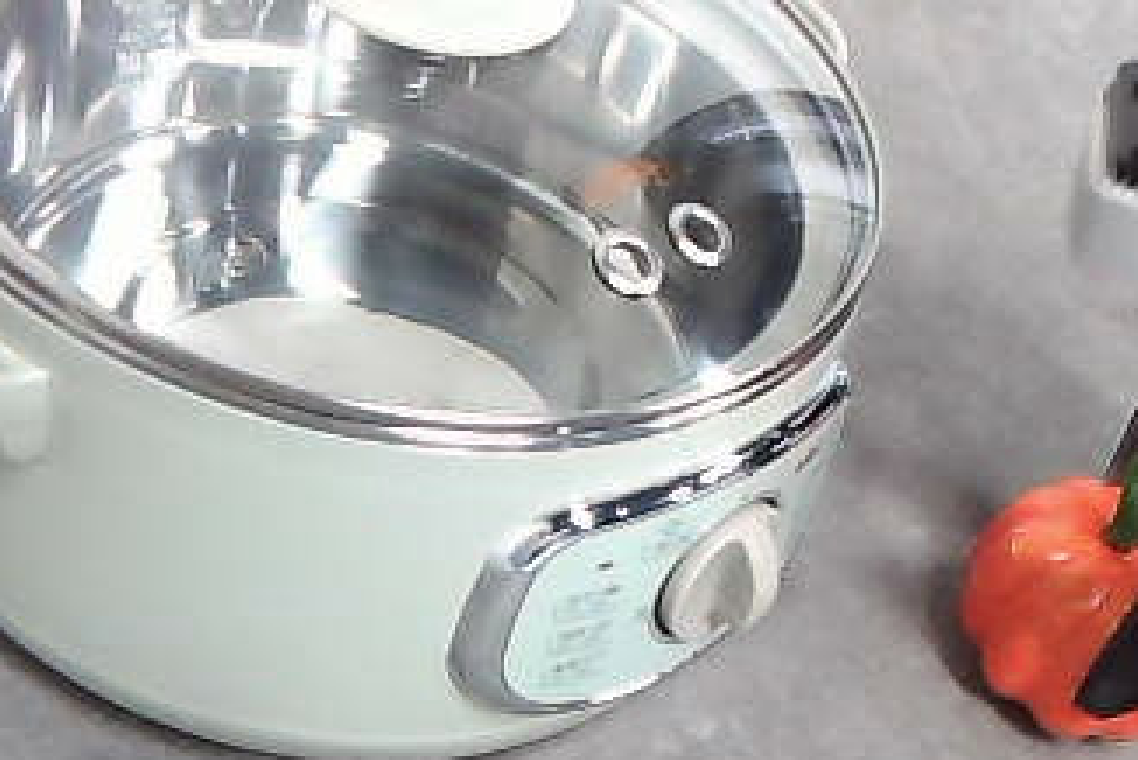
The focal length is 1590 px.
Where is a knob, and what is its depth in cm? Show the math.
Pixel: (723, 586)
Opposite edges: (662, 628), (780, 540)
Size in pixels = √((780 − 662)² + (628 − 540)²) = 147 px
Actual size ≈ 3.5 cm
Distance = focal length × actual size / size in pixels = 1590 × 3.5 / 147 = 37.9 cm
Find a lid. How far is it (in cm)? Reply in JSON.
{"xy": [526, 201], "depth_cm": 47.9}
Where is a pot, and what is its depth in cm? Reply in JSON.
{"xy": [348, 218], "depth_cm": 48.8}
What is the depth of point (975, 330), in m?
0.61
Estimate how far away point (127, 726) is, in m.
0.41
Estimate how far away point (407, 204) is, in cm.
48.5
